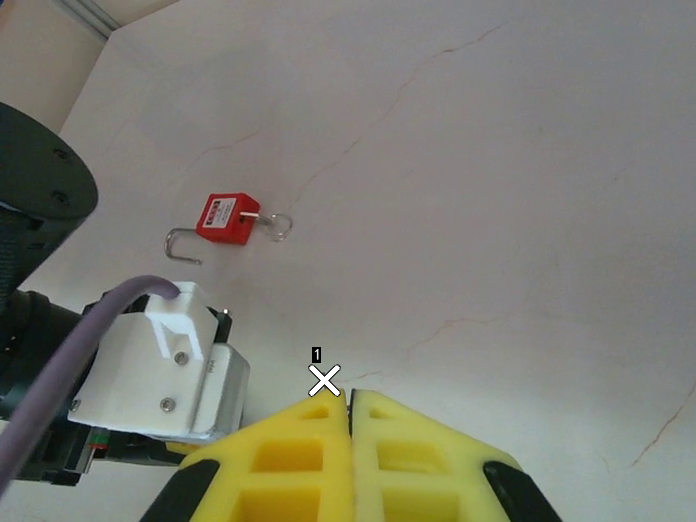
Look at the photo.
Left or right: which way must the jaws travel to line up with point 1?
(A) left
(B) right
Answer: A
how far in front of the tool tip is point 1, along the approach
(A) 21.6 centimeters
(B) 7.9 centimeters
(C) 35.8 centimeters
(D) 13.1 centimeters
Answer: D
